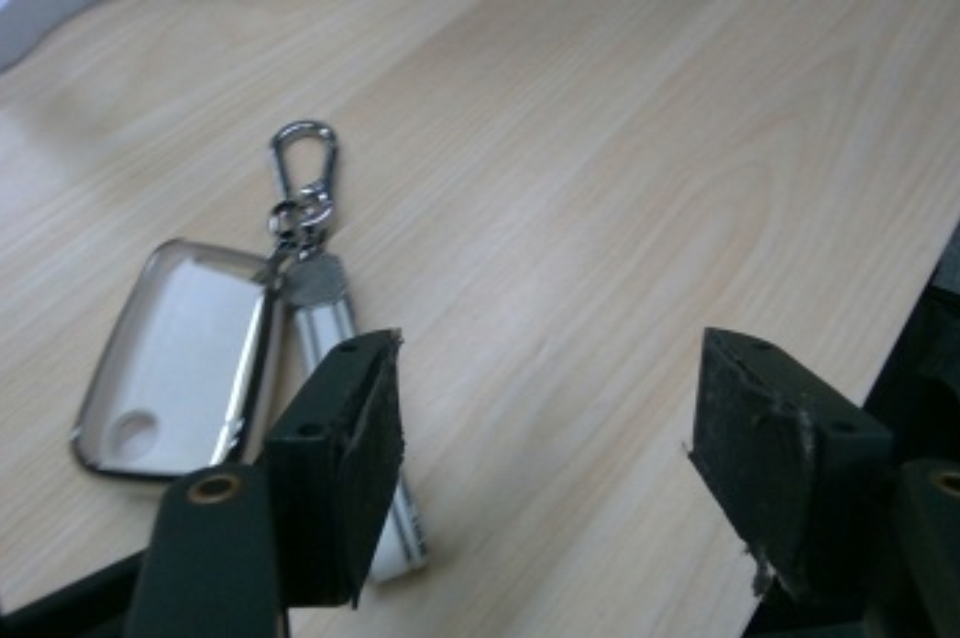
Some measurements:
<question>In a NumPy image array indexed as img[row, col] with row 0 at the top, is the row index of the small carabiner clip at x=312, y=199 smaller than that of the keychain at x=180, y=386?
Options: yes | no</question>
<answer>yes</answer>
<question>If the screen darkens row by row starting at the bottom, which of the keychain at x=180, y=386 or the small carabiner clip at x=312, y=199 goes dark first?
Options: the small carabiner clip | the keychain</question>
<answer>the keychain</answer>
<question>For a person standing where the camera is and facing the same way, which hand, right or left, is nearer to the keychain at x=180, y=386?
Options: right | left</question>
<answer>left</answer>
